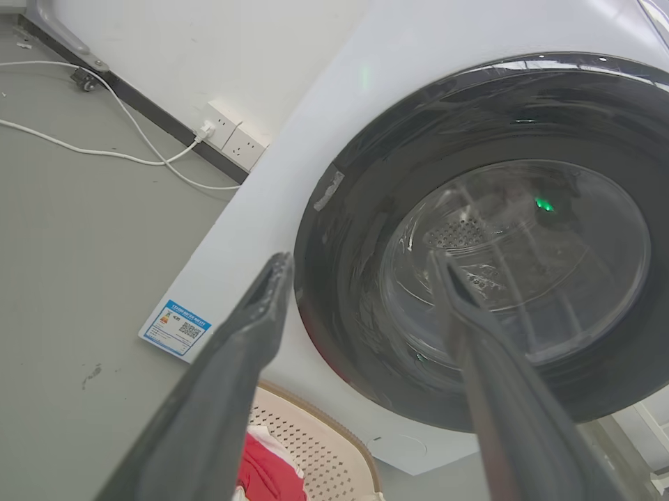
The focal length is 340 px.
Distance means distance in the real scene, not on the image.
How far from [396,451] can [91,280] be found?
25.09 inches

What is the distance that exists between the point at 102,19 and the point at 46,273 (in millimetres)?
709

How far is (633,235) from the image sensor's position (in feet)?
1.081

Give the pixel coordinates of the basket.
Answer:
[320, 446]

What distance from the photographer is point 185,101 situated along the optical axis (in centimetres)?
98.4

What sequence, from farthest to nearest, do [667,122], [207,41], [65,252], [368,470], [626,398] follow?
[207,41], [65,252], [368,470], [626,398], [667,122]

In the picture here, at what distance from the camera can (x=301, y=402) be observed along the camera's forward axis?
51.5cm

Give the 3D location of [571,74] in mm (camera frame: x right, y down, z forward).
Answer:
(187, -140, 245)

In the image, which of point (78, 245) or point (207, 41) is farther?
point (207, 41)

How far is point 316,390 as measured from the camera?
0.572 m

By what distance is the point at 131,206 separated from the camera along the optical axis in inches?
30.83

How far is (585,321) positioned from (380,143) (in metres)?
0.354

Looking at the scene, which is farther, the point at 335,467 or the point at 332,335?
the point at 335,467

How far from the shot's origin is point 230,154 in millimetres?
1068

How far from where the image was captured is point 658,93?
9.36 inches

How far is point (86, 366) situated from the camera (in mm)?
531

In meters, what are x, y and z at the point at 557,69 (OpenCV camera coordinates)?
(0.175, -0.143, 0.245)

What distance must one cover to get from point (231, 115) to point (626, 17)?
36.74 inches
